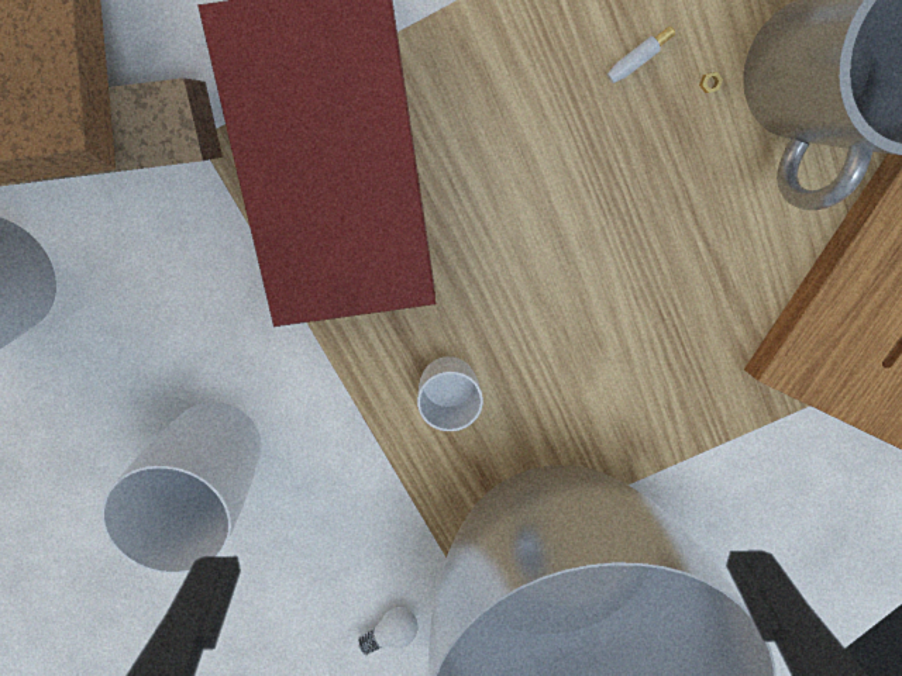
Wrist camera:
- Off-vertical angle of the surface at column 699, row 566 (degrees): 1
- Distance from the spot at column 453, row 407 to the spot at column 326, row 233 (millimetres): 140
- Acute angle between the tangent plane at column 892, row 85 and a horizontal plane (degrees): 87
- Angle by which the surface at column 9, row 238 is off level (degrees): 86
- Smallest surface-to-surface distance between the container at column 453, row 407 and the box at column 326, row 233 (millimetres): 44
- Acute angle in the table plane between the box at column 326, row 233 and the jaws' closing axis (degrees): 82
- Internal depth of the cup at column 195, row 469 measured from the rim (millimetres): 83
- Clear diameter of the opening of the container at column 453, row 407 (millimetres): 35
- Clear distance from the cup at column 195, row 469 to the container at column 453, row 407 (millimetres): 102
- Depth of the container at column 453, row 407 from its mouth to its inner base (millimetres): 28
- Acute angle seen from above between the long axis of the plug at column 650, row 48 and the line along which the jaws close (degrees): 37
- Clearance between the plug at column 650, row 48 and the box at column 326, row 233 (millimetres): 107
